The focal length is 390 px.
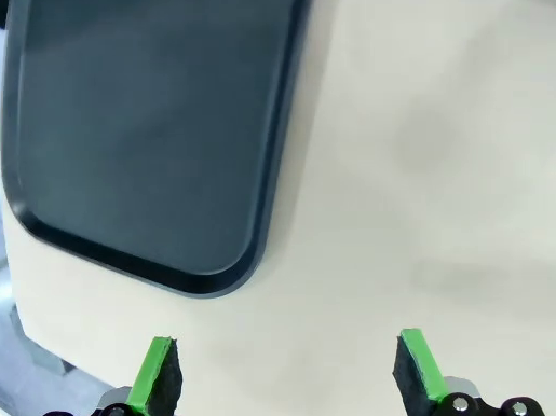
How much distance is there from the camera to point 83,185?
0.963 feet

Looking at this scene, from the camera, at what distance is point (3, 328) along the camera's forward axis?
1.840 m

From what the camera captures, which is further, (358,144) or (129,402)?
(358,144)

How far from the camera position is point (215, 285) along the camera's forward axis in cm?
27.7

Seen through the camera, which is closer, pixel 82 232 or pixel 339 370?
pixel 339 370

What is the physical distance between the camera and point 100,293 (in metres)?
0.328

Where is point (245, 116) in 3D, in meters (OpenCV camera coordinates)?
(-0.021, -0.058, 0.243)

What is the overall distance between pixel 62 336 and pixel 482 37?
46.4cm

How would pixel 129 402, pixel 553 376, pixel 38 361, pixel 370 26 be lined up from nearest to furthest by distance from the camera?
pixel 129 402 → pixel 370 26 → pixel 553 376 → pixel 38 361

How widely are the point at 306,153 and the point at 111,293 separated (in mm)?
216

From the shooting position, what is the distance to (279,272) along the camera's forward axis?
27.0 centimetres

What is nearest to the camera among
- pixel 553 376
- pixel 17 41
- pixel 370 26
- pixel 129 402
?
pixel 129 402

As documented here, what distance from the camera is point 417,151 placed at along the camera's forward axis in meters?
0.222

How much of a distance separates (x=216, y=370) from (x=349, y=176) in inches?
7.94

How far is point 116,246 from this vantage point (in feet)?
0.989

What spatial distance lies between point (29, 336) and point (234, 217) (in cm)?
34.1

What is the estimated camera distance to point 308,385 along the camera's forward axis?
0.293 meters

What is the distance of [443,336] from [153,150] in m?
0.245

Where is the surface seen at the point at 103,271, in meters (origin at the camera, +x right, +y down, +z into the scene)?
(-0.154, 0.054, 0.318)

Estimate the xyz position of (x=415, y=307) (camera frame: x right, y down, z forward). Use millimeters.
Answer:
(94, 67, 250)

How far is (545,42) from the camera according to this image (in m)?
0.180

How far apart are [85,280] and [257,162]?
207 mm

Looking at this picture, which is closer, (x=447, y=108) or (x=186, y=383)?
(x=447, y=108)
